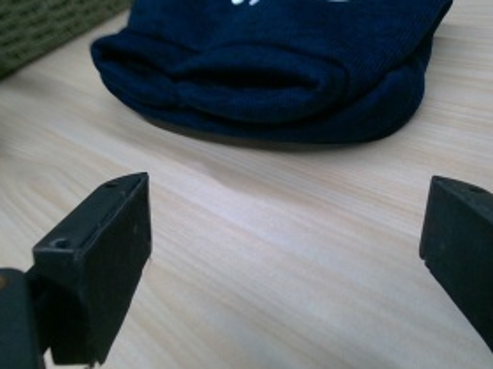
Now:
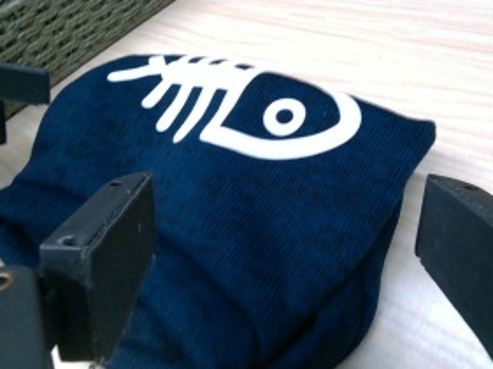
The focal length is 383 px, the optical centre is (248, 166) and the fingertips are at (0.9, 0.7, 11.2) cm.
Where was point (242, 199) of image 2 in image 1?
[320, 15]
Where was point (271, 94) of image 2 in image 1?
out of view
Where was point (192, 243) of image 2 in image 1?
[287, 35]
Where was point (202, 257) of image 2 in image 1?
[297, 39]
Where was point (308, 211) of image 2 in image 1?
[370, 23]
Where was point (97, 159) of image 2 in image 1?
[187, 17]
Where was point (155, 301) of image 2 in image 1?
[264, 60]
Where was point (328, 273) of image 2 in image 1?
[392, 48]
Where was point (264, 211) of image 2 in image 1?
[336, 25]
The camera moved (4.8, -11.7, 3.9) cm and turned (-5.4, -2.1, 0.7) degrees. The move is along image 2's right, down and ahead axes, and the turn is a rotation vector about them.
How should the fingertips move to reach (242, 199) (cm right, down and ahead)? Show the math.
Same point in image 1: (320, 15)
Lens distortion: small
With the camera's turn undone = (320, 15) rotated by (5.4, 2.1, -0.7) degrees = (336, -31)
Disparity in y = -31 − 199 = -230 px
Pixels from centre = -31 − 166 = -197 px
Depth = (focal length × move down − pixels from centre × move ahead) / disparity = (383 × (-11.7) − (-197) × 3.9) / (-230) = (-4481.1 − (-768.3)) / (-230) = -3712.8 / (-230) = 16.1 cm
Right of the camera = (x − centre x) × depth / focal length = (242 − 248) × 16.1 / 383 = -0.3 cm
Down from the camera = (y − centre y) × depth / focal length = (199 − 166) × 16.1 / 383 = 1.4 cm
Offset = (right, down, depth) − fingertips = (-0.3, 1.4, 16.1) − (0.9, 0.7, 11.2) = (-1.2, 0.7, 4.9) cm
Would the fingertips close on that exact spot? no
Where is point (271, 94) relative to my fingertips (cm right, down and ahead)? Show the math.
Same point in image 1: out of view, so can't triangulate
Estimated depth ≈ 19.1 cm
Right of the camera = (x − centre x) × depth / focal length = (271 − 248) × 19.1 / 383 = 1.1 cm
Down from the camera = (y − centre y) × depth / focal length = (94 − 166) × 19.1 / 383 = -3.6 cm
Offset = (right, down, depth) − fingertips = (1.1, -3.6, 19.1) − (0.9, 0.7, 11.2) = (0.2, -4.3, 7.9) cm
Would the fingertips close on that exact spot? no
